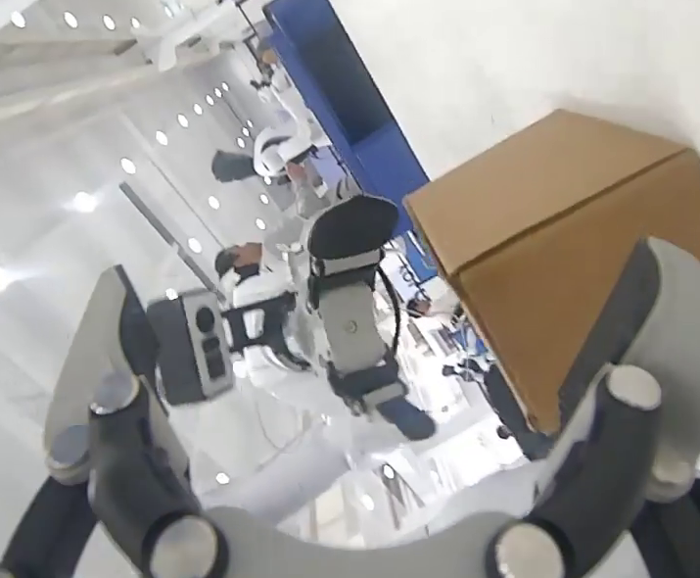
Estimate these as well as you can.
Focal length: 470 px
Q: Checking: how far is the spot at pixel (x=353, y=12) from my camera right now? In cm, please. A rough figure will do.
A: Approx. 49 cm.
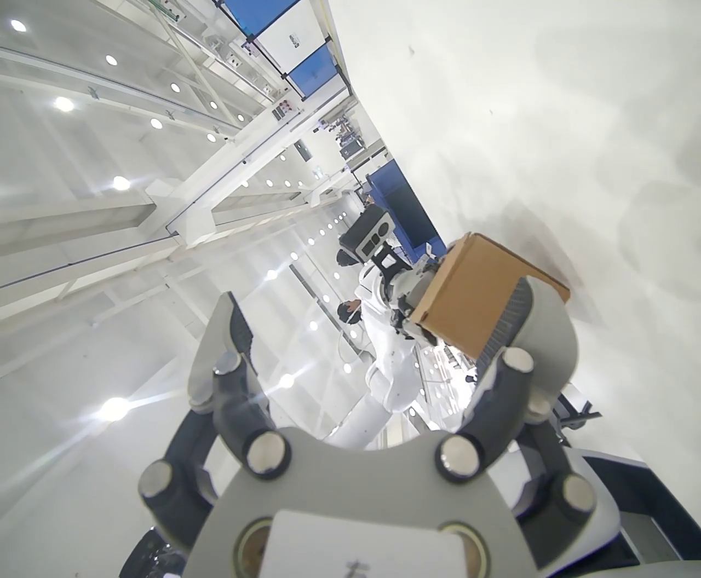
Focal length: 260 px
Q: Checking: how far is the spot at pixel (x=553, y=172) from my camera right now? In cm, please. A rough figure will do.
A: Approx. 14 cm.
